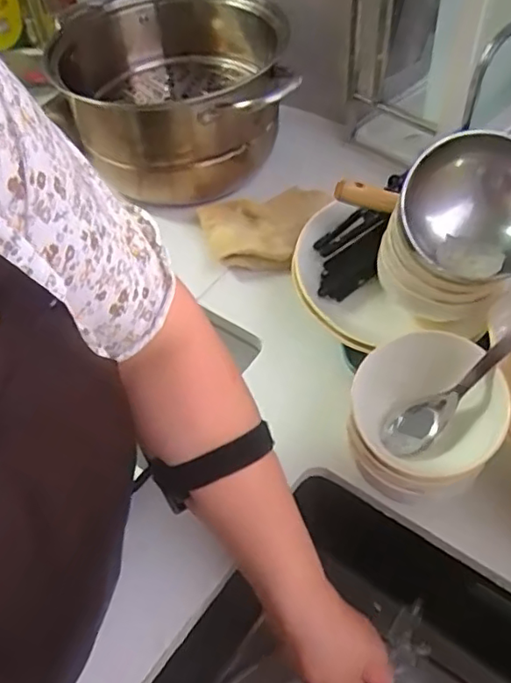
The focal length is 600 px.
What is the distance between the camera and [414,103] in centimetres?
78.4

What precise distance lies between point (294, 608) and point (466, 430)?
0.183 metres

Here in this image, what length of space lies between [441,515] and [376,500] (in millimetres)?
57

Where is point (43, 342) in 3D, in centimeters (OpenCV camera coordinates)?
(-9.2, 0.0, 25.5)

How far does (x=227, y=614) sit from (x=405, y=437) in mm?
298

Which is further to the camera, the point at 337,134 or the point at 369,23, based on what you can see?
the point at 337,134

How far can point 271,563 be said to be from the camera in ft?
1.321

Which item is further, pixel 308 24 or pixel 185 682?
pixel 308 24

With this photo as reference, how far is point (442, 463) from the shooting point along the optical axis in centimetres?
46.2

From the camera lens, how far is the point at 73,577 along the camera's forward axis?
292 millimetres

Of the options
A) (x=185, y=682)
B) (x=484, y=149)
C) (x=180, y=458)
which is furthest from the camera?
(x=185, y=682)

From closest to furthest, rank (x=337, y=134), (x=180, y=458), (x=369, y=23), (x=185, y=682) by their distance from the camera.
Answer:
(x=180, y=458) → (x=185, y=682) → (x=369, y=23) → (x=337, y=134)

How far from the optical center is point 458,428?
461 mm

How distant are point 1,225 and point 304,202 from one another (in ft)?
1.763

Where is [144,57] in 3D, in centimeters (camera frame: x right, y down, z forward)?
(-14.7, -37.4, 78.5)

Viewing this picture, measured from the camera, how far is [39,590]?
266 mm

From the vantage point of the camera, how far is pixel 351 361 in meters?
0.598

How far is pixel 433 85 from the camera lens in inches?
29.61

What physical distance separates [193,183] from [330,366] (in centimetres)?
28.4

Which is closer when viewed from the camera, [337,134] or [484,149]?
[484,149]

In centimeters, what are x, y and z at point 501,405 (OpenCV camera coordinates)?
(18.2, 4.7, 44.4)

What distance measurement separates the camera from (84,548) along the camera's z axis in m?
0.299

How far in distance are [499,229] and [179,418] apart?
0.977 ft
